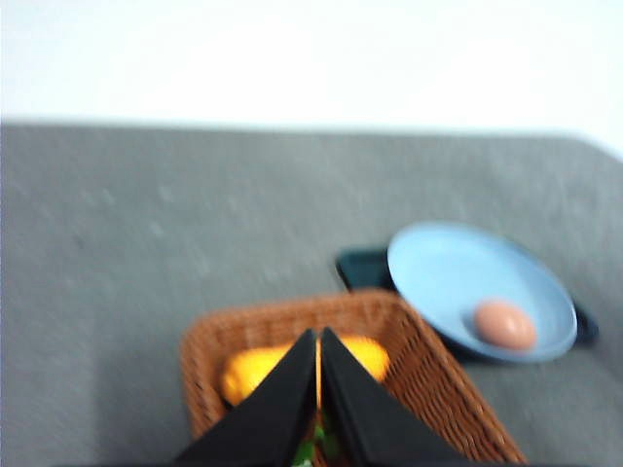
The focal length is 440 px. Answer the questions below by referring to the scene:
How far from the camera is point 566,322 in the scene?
46.7 centimetres

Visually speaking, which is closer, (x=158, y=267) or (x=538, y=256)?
(x=158, y=267)

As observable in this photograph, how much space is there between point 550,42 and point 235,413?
102.8 cm

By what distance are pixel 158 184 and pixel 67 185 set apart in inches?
4.04

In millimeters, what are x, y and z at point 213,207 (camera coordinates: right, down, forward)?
(-140, -32, 560)

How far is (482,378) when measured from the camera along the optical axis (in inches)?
16.55

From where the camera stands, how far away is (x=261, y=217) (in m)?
0.56

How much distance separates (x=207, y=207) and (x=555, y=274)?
0.46m

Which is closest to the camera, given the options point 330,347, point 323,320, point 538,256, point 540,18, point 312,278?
point 330,347

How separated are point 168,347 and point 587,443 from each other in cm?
37.3

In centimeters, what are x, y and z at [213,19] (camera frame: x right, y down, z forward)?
(-16.0, -31.0, 64.5)

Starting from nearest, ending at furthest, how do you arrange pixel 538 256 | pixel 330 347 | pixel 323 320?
pixel 330 347
pixel 323 320
pixel 538 256

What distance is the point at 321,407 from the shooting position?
0.369 feet

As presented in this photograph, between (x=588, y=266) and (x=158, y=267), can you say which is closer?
(x=158, y=267)

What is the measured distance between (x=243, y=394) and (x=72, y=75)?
555 mm

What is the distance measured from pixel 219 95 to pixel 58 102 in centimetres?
23.0

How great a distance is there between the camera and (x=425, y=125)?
36.01 inches

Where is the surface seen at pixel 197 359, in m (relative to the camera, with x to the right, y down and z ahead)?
(-0.085, 0.085, 0.296)

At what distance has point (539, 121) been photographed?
1.02 m

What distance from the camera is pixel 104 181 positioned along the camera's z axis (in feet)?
1.84

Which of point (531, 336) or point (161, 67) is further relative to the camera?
point (161, 67)

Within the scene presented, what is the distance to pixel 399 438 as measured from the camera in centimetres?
7.4

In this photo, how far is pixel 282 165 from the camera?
0.68 metres
